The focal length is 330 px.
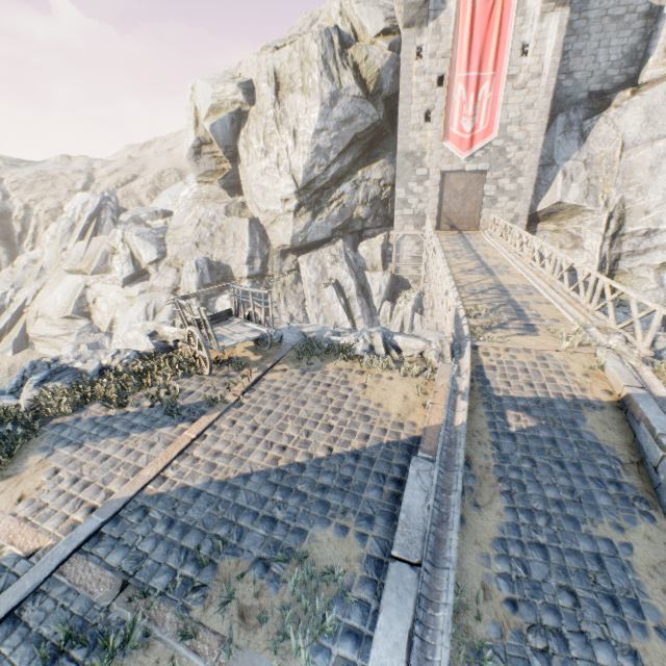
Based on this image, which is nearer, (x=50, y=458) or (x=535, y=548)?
(x=535, y=548)

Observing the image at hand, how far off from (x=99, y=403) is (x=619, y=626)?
9.27m

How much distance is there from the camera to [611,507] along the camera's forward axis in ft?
17.2

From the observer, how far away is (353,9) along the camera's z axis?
2352 cm

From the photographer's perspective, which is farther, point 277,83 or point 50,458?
point 277,83

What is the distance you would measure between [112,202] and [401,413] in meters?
36.8

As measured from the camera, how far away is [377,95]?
23266mm

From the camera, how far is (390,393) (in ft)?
23.0

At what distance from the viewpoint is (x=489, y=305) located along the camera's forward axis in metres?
11.0

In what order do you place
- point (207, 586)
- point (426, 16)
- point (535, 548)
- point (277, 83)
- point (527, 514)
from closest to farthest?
point (207, 586)
point (535, 548)
point (527, 514)
point (426, 16)
point (277, 83)

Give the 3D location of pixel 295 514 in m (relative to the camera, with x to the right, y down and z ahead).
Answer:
(-0.52, 2.51, 4.60)

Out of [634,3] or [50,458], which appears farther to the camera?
[634,3]

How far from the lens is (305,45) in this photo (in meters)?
23.1

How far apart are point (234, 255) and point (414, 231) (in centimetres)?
1459

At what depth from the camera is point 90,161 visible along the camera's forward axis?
61062 mm

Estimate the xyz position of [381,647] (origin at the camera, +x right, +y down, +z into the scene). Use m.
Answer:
(0.46, 3.02, 3.19)

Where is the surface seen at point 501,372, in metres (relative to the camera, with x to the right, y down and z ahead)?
(3.97, 0.92, 7.86)

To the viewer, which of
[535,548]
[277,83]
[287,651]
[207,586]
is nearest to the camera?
[287,651]

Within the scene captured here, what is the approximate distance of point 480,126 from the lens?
2123 cm

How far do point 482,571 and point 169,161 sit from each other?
6621cm

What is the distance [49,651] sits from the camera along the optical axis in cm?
335

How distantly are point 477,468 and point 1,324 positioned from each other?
3810 cm

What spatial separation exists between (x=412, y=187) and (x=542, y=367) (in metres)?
19.3
